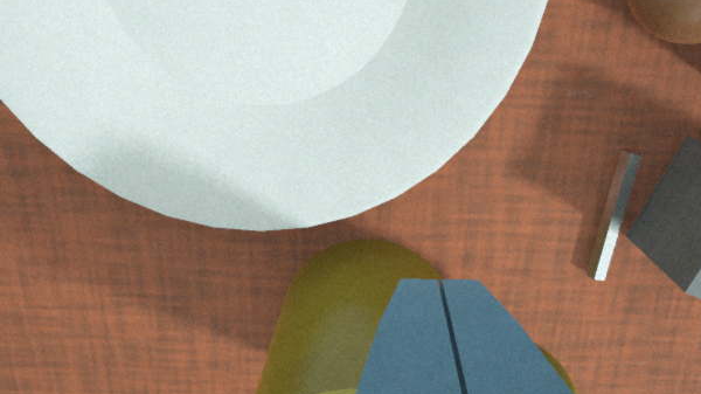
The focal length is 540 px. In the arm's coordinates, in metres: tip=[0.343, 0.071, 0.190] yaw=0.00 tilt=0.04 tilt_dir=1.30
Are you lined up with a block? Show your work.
Block: at (700, 225)
Going straight down, the gripper lands at: (407, 144)
Offset right in the image ≈ 0.102 m
Offset up in the image ≈ -0.024 m
Image right, in the arm's axes = (cos(yaw), sin(yaw)) = (cos(0.00), sin(0.00)) = (1.000, 0.000)
Image up, in the arm's axes = (-sin(yaw), cos(yaw)) = (0.000, 1.000)
Move = offset right · image right + offset up · image up = 0.102 · (1.000, 0.000) + (-0.024) · (0.000, 1.000) = (0.102, -0.024) m
New position = tip + move = (0.343, 0.071) + (0.102, -0.024) = (0.445, 0.047) m
Distance to move = √(0.102² + (-0.024)²) = 0.105 m
Lined up (within 0.02 m)? 0.105 ≥ 0.02, so no
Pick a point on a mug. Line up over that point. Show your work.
Mug: at (340, 319)
Going straight down, the gripper lands at: (407, 144)
Offset right in the image ≈ -0.023 m
Offset up in the image ≈ -0.046 m
Image right, in the arm's axes = (cos(yaw), sin(yaw)) = (cos(0.00), sin(0.00)) = (1.000, 0.000)
Image up, in the arm's axes = (-sin(yaw), cos(yaw)) = (0.000, 1.000)
Move = offset right · image right + offset up · image up = -0.023 · (1.000, 0.000) + (-0.046) · (0.000, 1.000) = (-0.023, -0.046) m
New position = tip + move = (0.343, 0.071) + (-0.023, -0.046) = (0.320, 0.025) m
Distance to move = √((-0.023)² + (-0.046)²) = 0.051 m
Lined up before the move (within 0.02 m)? 0.051 ≥ 0.02, so no
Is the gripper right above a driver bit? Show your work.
Driver bit: at (613, 213)
Going straight down, the gripper lands at: (407, 144)
Offset right in the image ≈ 0.084 m
Offset up in the image ≈ -0.031 m
Image right, in the arm's axes = (cos(yaw), sin(yaw)) = (cos(0.00), sin(0.00)) = (1.000, 0.000)
Image up, in the arm's axes = (-sin(yaw), cos(yaw)) = (0.000, 1.000)
Move = offset right · image right + offset up · image up = 0.084 · (1.000, 0.000) + (-0.031) · (0.000, 1.000) = (0.084, -0.031) m
New position = tip + move = (0.343, 0.071) + (0.084, -0.031) = (0.427, 0.040) m
Distance to move = √(0.084² + (-0.031)²) = 0.090 m
Lined up (within 0.02 m)? 0.090 ≥ 0.02, so no
